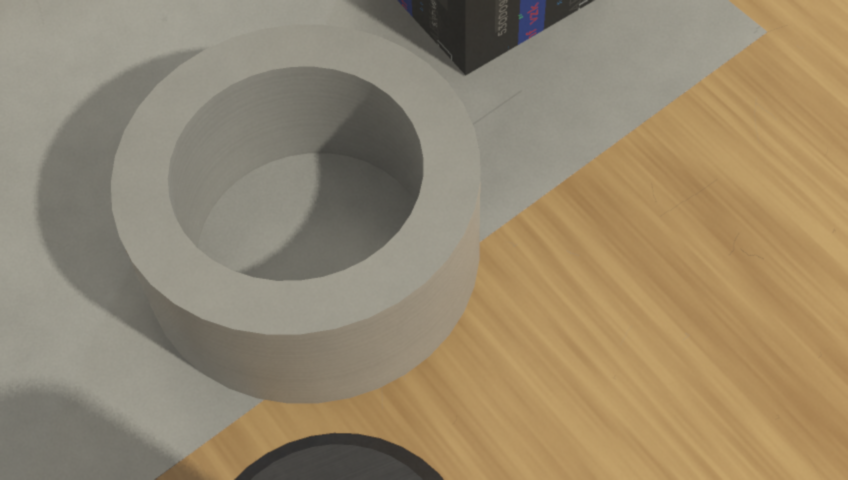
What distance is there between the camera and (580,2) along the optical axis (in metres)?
0.472

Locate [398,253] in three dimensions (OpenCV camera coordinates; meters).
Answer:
(-0.007, 0.004, 0.371)

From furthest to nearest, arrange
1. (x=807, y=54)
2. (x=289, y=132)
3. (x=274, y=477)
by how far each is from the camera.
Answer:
1. (x=807, y=54)
2. (x=289, y=132)
3. (x=274, y=477)

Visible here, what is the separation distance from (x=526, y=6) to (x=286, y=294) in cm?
14.9

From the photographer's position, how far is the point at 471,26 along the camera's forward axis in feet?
1.445

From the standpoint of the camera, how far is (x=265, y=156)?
1.451 feet

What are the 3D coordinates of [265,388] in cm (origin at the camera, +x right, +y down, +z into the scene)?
(-4.8, 4.5, 39.4)

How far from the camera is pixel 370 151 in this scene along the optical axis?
0.438 meters

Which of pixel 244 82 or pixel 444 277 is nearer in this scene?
pixel 444 277

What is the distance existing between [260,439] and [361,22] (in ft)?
0.536

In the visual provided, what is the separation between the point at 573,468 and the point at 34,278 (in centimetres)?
18.4

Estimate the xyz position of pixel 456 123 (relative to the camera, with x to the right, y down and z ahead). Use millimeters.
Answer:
(10, -35, 394)

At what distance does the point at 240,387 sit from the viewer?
399mm

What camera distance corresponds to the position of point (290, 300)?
1.197 feet

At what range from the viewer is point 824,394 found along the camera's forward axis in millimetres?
398

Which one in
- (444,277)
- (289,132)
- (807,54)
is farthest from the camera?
(807,54)

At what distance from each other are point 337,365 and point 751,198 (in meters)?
0.153

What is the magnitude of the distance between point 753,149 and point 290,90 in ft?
0.518

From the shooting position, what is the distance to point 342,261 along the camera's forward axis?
42.6cm

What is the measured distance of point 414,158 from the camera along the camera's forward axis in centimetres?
41.1

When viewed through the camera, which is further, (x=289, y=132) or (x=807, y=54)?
(x=807, y=54)

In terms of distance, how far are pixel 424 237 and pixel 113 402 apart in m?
0.112

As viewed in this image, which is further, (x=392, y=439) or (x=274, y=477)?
(x=392, y=439)
